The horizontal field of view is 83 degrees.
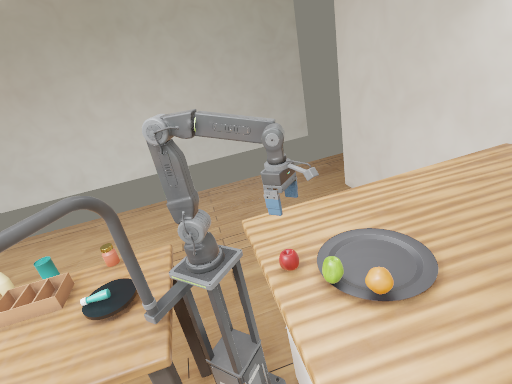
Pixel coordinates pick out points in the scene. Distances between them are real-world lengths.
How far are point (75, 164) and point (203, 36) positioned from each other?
9.772 feet

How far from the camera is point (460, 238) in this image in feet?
2.841

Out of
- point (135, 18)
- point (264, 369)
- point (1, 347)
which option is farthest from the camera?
point (135, 18)

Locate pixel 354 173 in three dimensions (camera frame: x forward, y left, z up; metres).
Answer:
(3.152, -1.076, 0.202)

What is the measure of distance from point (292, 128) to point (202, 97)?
177.3 centimetres

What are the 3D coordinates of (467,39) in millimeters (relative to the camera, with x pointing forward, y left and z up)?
(1586, -1163, 839)

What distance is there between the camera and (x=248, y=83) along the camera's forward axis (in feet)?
16.554

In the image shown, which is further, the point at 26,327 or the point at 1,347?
the point at 26,327

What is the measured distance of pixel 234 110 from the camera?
5.151 metres

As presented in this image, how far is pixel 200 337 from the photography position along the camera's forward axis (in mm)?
1092

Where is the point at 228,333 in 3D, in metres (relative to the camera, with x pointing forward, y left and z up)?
(0.993, 0.095, -0.487)

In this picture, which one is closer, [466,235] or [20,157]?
[466,235]

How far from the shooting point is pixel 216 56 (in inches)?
187.62

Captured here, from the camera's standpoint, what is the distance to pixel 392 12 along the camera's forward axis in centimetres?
204.2

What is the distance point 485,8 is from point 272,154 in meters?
1.580

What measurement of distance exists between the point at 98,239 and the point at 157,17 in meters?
3.378

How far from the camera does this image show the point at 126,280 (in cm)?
106.7

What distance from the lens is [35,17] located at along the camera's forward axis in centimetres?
401.6

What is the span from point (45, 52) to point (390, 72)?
466.6 cm

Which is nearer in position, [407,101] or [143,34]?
[407,101]

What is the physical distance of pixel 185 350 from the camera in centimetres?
174.8

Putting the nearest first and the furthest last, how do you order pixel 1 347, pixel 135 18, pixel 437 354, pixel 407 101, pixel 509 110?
pixel 437 354 < pixel 1 347 < pixel 509 110 < pixel 407 101 < pixel 135 18

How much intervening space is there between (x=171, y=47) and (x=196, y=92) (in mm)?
756
